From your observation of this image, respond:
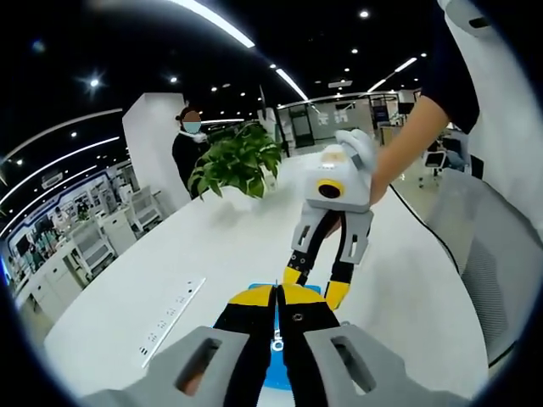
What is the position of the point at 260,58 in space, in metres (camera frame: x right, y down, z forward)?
(-0.290, -2.978, 2.755)

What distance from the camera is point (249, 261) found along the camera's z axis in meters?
0.432

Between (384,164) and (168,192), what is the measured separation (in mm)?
3205

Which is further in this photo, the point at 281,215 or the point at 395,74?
the point at 395,74

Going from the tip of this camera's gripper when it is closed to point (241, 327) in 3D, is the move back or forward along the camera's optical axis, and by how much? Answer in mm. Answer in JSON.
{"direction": "back", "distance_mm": 56}

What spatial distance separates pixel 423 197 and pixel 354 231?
2.501m

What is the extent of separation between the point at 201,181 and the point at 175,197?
2.603m

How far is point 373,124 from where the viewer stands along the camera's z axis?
4715mm

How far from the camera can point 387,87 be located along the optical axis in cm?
418.6

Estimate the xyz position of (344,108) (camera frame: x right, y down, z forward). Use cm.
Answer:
(221.2, -303.5, 478.8)

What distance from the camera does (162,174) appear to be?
2.555 metres

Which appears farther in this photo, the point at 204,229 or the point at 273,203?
the point at 273,203

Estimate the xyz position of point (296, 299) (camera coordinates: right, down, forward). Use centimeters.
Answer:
(1.2, 5.1, 8.6)

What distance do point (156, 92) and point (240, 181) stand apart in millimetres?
3348

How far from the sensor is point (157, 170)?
2.550m

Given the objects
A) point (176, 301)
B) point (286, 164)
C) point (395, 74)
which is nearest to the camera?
point (176, 301)

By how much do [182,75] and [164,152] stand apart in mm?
1575

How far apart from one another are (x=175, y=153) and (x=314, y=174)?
169.9 centimetres

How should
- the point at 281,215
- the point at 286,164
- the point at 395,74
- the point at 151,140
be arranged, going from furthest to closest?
the point at 395,74 > the point at 151,140 > the point at 286,164 > the point at 281,215

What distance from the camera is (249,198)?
88.7 centimetres

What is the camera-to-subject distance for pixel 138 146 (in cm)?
248.8

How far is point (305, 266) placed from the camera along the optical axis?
0.193 metres

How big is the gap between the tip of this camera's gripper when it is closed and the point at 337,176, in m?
0.108

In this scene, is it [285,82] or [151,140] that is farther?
[285,82]

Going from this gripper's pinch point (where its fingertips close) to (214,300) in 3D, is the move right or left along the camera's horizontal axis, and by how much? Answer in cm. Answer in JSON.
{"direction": "left", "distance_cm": 13.2}

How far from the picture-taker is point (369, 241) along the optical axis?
1.247ft

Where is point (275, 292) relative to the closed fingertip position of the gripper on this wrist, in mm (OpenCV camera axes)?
(-3, 0, -7)
